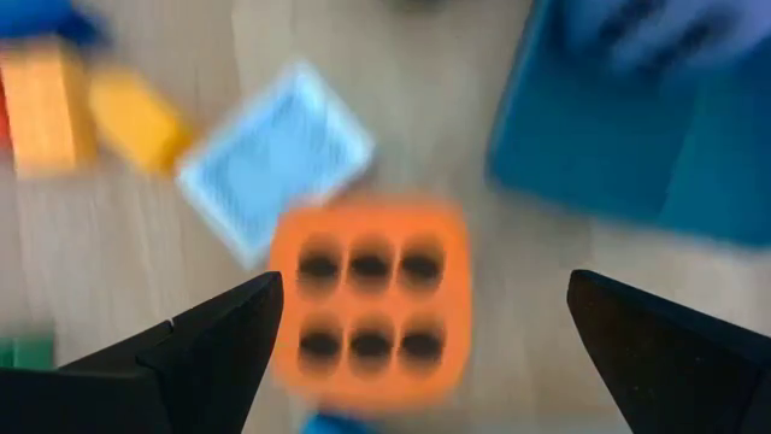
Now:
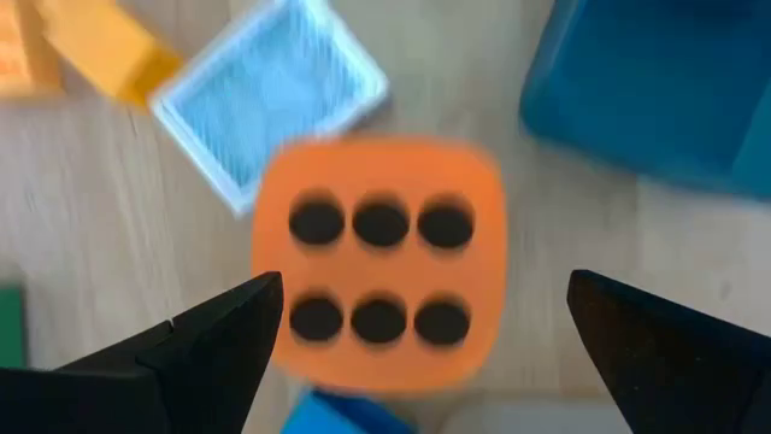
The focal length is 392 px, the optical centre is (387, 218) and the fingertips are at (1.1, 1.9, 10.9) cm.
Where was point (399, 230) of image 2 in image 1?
[384, 275]
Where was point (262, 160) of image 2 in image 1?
[270, 218]
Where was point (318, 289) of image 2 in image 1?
[320, 326]
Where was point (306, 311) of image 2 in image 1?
[310, 344]
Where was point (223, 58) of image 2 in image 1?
[238, 132]
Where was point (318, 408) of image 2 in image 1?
[321, 433]
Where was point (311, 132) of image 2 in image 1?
[311, 192]
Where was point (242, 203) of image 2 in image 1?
[252, 255]
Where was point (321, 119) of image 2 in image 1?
[319, 181]
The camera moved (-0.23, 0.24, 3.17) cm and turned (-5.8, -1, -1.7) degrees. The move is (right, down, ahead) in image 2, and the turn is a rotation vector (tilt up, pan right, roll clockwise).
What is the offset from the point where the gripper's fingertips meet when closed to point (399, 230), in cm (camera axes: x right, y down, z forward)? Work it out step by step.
Match in image 1: (384, 275)
Lens distortion: small
With the camera's turn undone = (384, 275) rotated by (5.8, 1, 1.7) degrees = (390, 235)
Disparity in x = 390 - 399 = -9 px, too small to triangulate
Estimated depth: about 11.4 cm
Right of the camera = (x - centre x) * depth / focal length = (399 - 387) * 11.4 / 392 = 0.3 cm
Down from the camera = (y - centre y) * depth / focal length = (230 - 218) * 11.4 / 392 = 0.3 cm
Offset = (right, down, depth) - fingertips = (0.3, 0.3, 11.4) - (1.1, 1.9, 10.9) = (-0.8, -1.6, 0.5) cm
Between the fingers? maybe
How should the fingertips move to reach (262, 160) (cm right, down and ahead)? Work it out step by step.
Match in image 1: (270, 218)
Lens distortion: small
With the camera's turn undone = (270, 218) rotated by (5.8, 1, 1.7) degrees = (277, 175)
Disparity in x = 277 - 262 = 15 px
Pixels from centre = 277 - 387 = -110 px
Depth = (focal length * move right - pixels from centre * move ahead) / disparity = (392 * (-0.23) - (-110) * 3.17) / 15 = (-90.16 - (-348.7)) / 15 = 258.54 / 15 = 17.2 cm
Right of the camera = (x - centre x) * depth / focal length = (262 - 387) * 17.2 / 392 = -5.5 cm
Down from the camera = (y - centre y) * depth / focal length = (160 - 218) * 17.2 / 392 = -2.5 cm
Offset = (right, down, depth) - fingertips = (-5.5, -2.5, 17.2) - (1.1, 1.9, 10.9) = (-6.6, -4.4, 6.3) cm
Between the fingers? no
